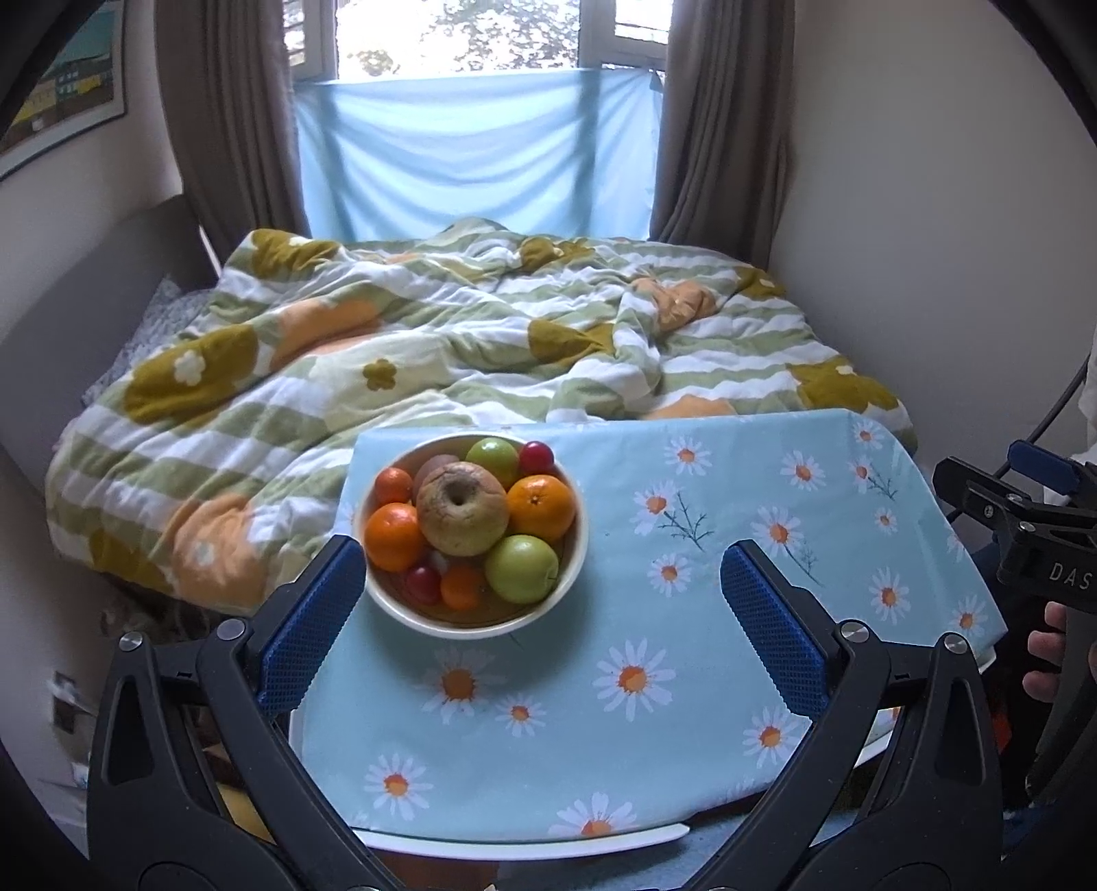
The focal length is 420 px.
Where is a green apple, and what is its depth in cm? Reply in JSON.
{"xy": [520, 567], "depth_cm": 28.8}
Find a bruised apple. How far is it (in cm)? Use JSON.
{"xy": [463, 502], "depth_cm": 30.1}
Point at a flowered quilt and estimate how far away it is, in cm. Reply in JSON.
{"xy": [196, 484], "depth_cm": 55.6}
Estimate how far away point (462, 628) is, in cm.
28.1
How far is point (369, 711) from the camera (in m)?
0.24
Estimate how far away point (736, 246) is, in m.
1.39
